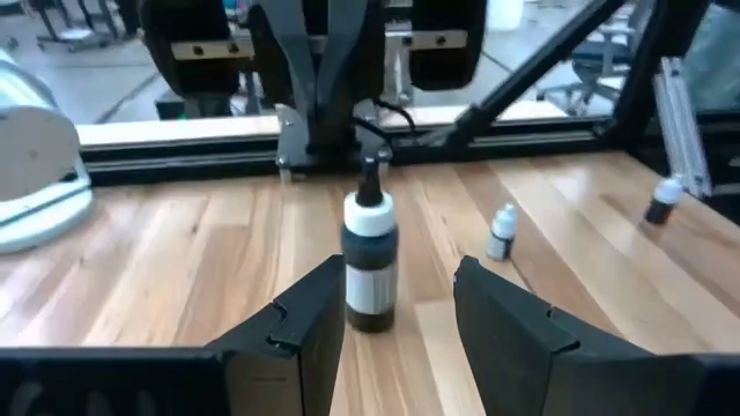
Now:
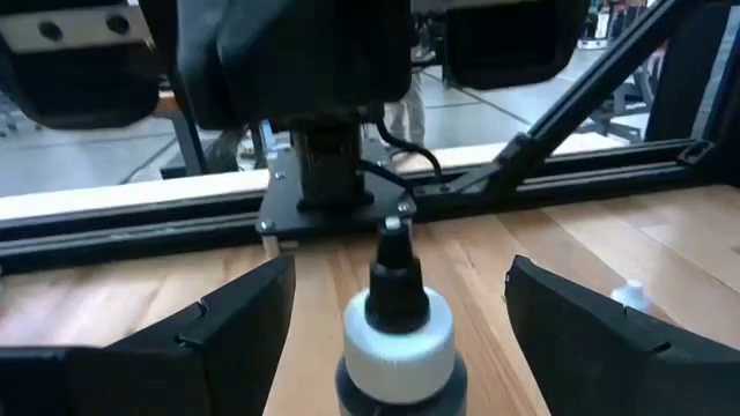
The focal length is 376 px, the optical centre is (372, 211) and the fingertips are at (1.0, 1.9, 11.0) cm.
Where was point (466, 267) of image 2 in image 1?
[423, 199]
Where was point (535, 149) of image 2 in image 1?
[484, 117]
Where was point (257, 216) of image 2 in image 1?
[275, 154]
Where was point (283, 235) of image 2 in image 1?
[295, 169]
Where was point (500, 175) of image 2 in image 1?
[456, 134]
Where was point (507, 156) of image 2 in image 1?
[462, 120]
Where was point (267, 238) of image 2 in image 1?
[284, 171]
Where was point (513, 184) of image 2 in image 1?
[466, 141]
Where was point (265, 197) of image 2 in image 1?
[279, 139]
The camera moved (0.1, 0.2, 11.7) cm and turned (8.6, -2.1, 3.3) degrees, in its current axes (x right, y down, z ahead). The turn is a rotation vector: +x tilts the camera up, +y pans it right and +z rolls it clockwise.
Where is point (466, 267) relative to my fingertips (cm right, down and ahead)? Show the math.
In image 1: (423, 199)
Lens distortion: small
With the camera's turn undone = (423, 199) rotated by (-8.6, 2.1, -3.3) degrees = (438, 252)
Disparity in x = 438 - 466 = -28 px
Pixels from centre = 438 - 372 = 66 px
Depth = (focal length · move right - pixels from centre · move ahead) / disparity = (376 · 0.1 - 66 · 11.7) / (-28) = (37.6 - 772.2) / (-28) = -734.6 / (-28) = 26.2 cm
Right of the camera = (x - centre x) · depth / focal length = (466 - 372) · 26.2 / 376 = 6.5 cm
Down from the camera = (y - centre y) · depth / focal length = (267 - 211) · 26.2 / 376 = 3.9 cm
From the fingertips = (right, down, depth) - fingertips = (6.5, 3.9, 26.2) - (1.0, 1.9, 11.0) = (5.5, 2.0, 15.2) cm
Between the fingers? no
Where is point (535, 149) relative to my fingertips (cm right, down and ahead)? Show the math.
In image 1: (484, 117)
Lens distortion: small
With the camera's turn undone = (484, 117) rotated by (-8.6, 2.1, -3.3) degrees = (492, 168)
Disparity in x = 492 - 535 = -43 px
Pixels from centre = 492 - 372 = 120 px
Depth = (focal length · move right - pixels from centre · move ahead) / disparity = (376 · 0.1 - 120 · 11.7) / (-43) = (37.6 - 1404) / (-43) = -1366.4 / (-43) = 31.8 cm
Right of the camera = (x - centre x) · depth / focal length = (535 - 372) · 31.8 / 376 = 13.8 cm
Down from the camera = (y - centre y) · depth / focal length = (149 - 211) · 31.8 / 376 = -5.2 cm
From the fingertips = (right, down, depth) - fingertips = (13.8, -5.2, 31.8) - (1.0, 1.9, 11.0) = (12.8, -7.1, 20.8) cm
Between the fingers? no
